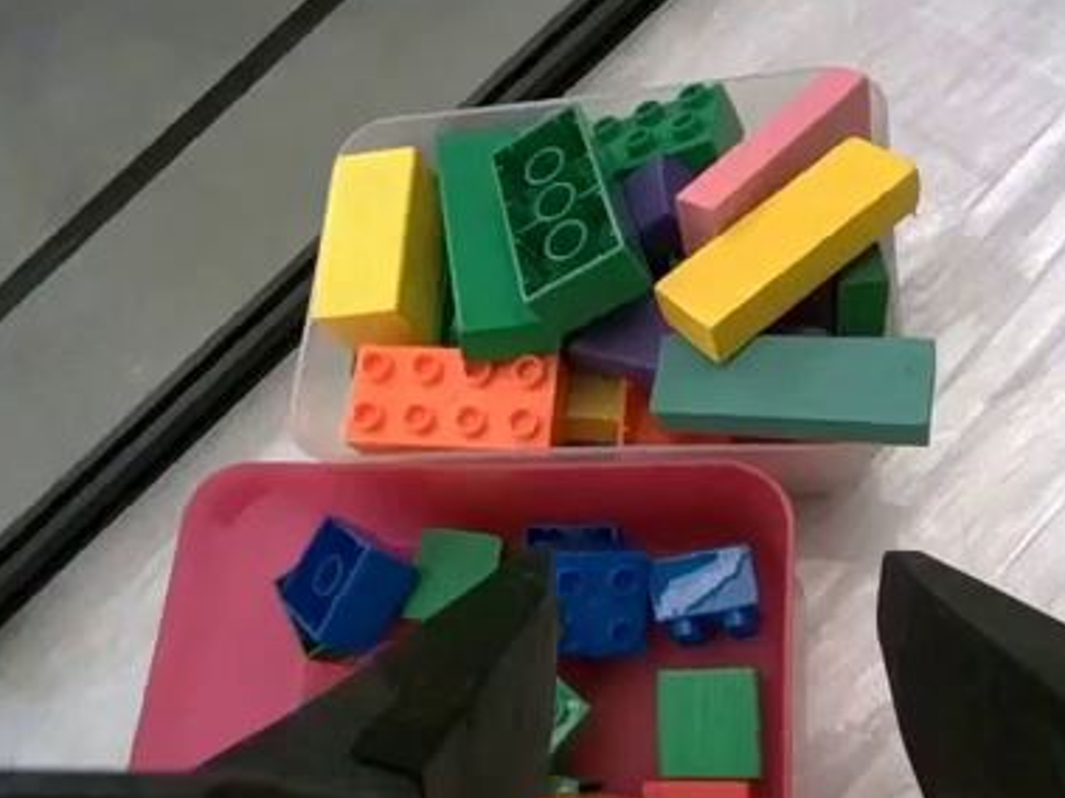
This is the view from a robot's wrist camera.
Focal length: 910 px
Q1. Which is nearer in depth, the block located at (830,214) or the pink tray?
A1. Looks like the block.

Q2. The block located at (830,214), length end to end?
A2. It's about 7.8 centimetres long.

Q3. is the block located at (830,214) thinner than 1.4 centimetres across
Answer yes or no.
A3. No

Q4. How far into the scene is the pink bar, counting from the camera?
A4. That's 26.6 centimetres.

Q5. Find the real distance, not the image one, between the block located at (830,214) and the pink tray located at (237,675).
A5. Just about 22.7 centimetres.

